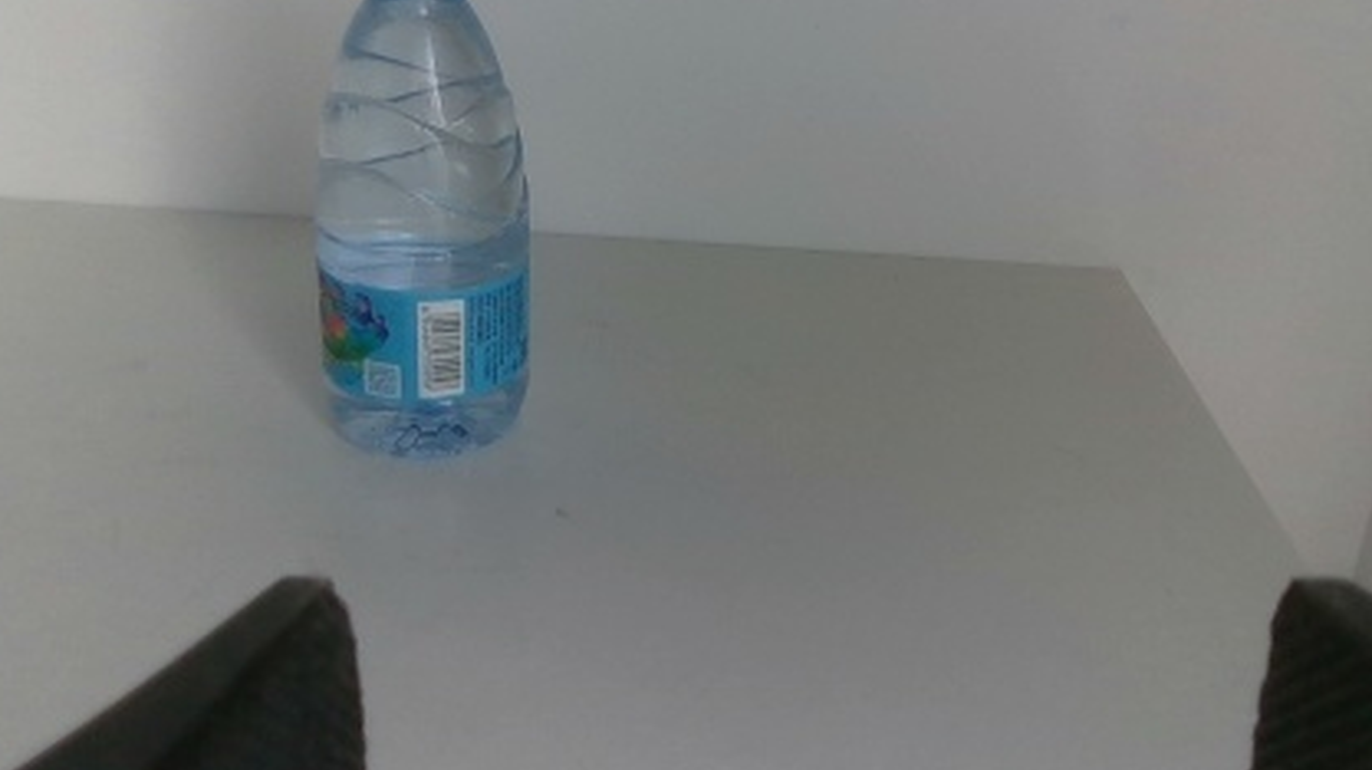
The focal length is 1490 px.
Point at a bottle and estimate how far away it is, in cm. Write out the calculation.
Pixel: (422, 185)
Opposite edges: (317, 185), (524, 185)
Apparent size = 524 - 317 = 207 px
Real size ~ 6.4 cm
Depth = focal length * real size / apparent size = 1490 * 6.4 / 207 = 46.1 cm
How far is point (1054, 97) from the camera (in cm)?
64.9
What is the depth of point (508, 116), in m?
0.48
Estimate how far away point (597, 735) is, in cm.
37.7
